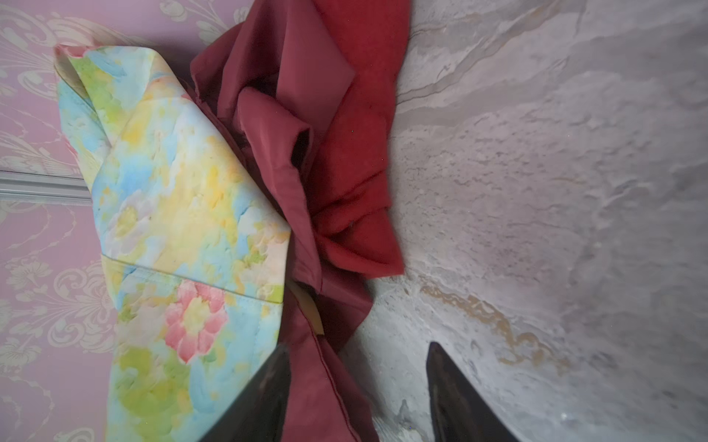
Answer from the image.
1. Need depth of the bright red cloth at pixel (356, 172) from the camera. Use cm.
15.3 cm.
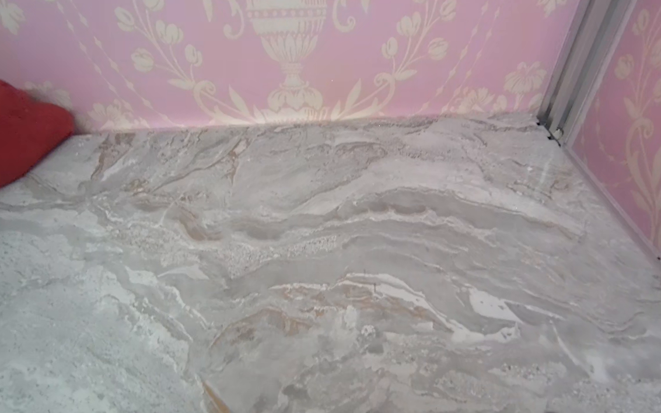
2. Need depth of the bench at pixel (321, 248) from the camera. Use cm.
31.9 cm.
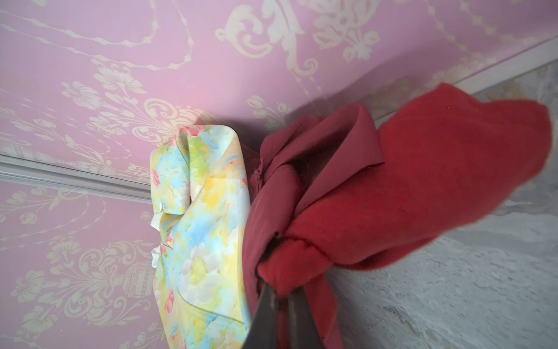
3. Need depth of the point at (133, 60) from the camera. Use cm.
20.7 cm.
